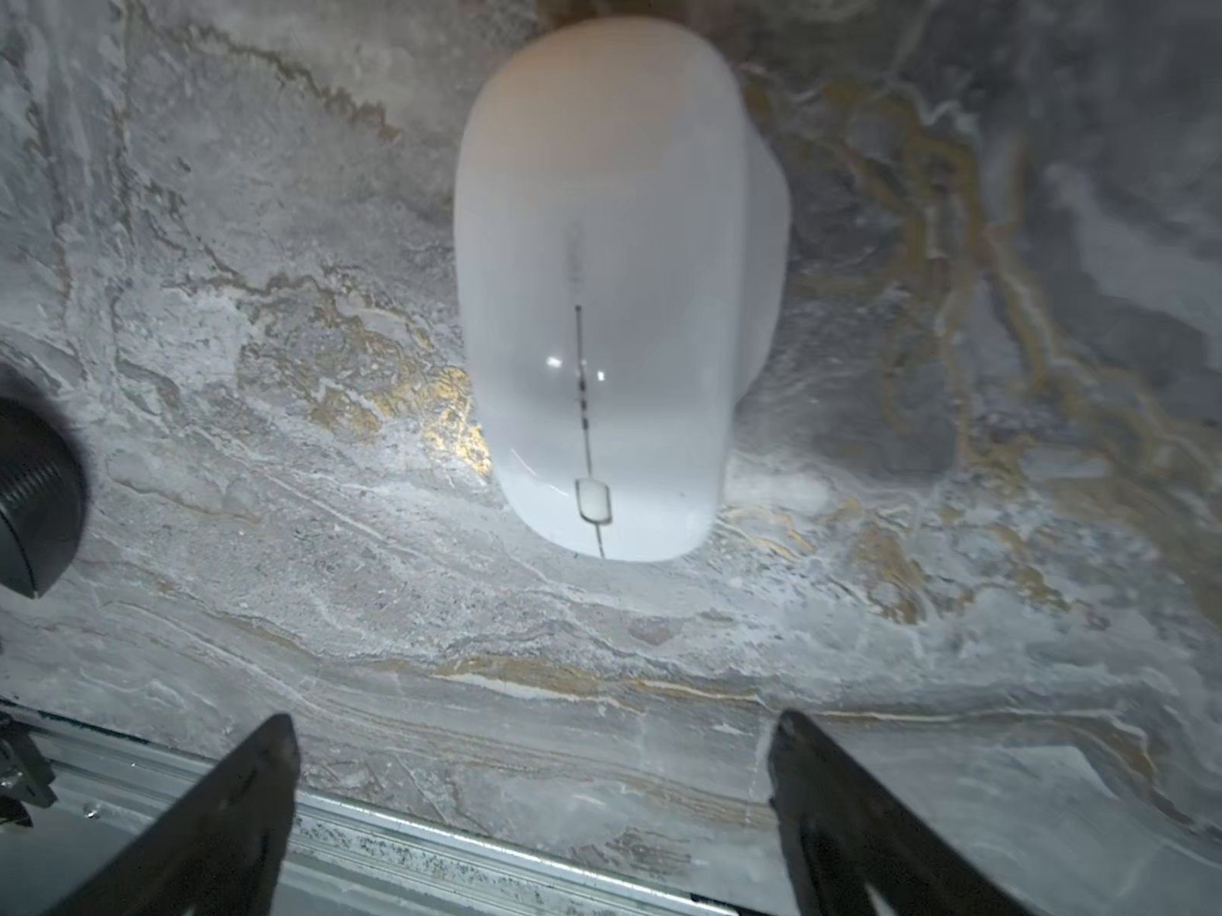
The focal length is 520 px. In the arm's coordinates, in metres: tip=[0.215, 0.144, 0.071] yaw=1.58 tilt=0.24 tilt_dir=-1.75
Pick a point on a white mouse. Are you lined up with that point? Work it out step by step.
White mouse: pixel (570, 238)
Where the gripper would land: (598, 537)
Gap right in the image ≈ -0.003 m
Gap up in the image ≈ 0.080 m
Image right, in the arm's axes = (cos(yaw), sin(yaw)) = (cos(1.58), sin(1.58)) = (-0.009, 1.000)
Image up, in the arm's axes = (-sin(yaw), cos(yaw)) = (-1.000, -0.009)
Move = gap right × image right + gap up × image up = -0.003 × (-0.009, 1.000) + 0.080 × (-1.000, -0.009) = (-0.080, -0.004) m
Target = tip + move = (0.215, 0.144) + (-0.080, -0.004) = (0.135, 0.140) m
Distance to move = √((-0.080)² + (-0.004)²) = 0.080 m
Lined up (within 0.02 m)? 0.080 ≥ 0.02, so no
